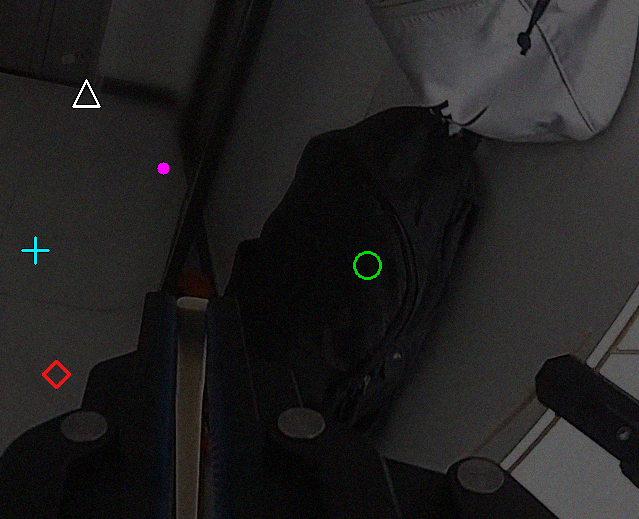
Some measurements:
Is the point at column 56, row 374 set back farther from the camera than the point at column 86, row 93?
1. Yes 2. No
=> 2.
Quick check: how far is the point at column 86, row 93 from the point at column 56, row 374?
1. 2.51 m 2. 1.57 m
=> 2.
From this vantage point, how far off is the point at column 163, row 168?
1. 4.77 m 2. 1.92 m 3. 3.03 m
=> 2.
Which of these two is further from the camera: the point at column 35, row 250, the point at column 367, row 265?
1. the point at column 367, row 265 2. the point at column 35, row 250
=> 2.
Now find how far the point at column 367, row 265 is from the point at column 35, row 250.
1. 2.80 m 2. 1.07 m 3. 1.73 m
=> 2.
